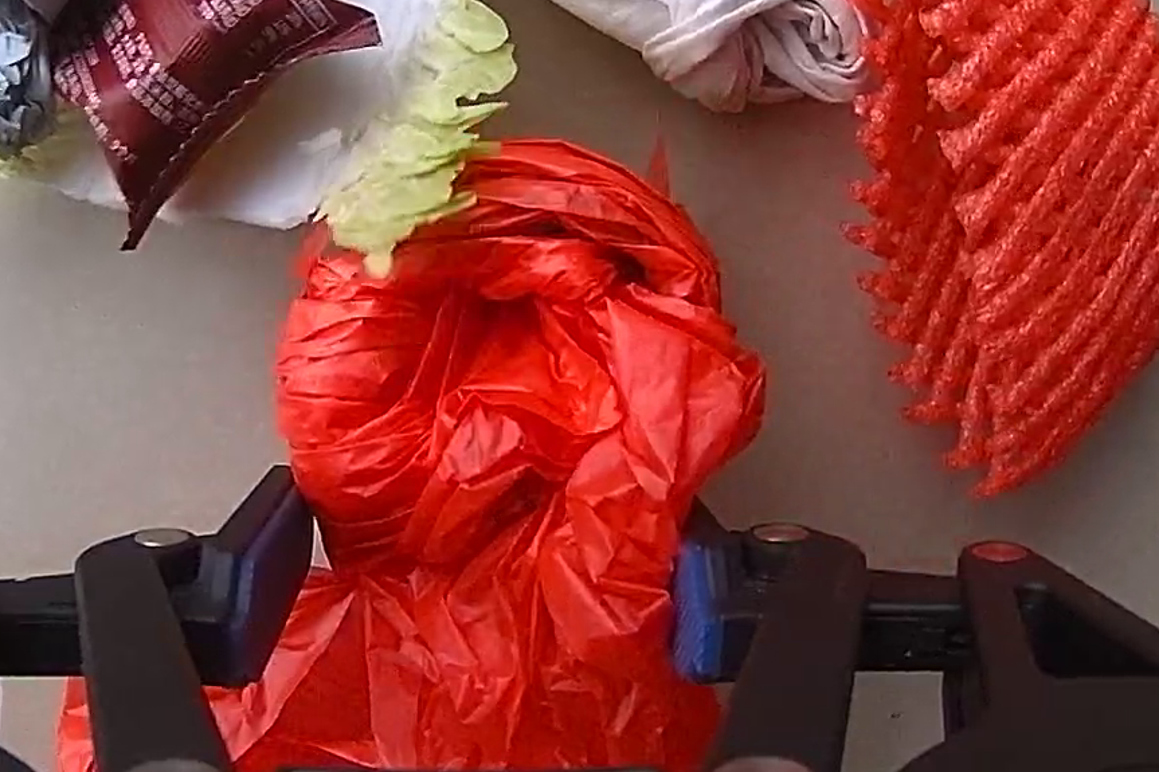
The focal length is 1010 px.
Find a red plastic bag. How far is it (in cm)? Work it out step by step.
Pixel: (505, 418)
Edges: (290, 444), (689, 504)
Size in pixels = sqrt((689 - 290)^2 + (504 - 444)^2) = 403 px
Real size ≈ 5.4 cm
Distance from the camera = focal length * real size / size in pixels = 1010 * 5.4 / 403 = 13.5 cm
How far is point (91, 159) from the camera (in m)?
0.182
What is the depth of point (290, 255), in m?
0.198
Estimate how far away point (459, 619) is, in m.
0.129
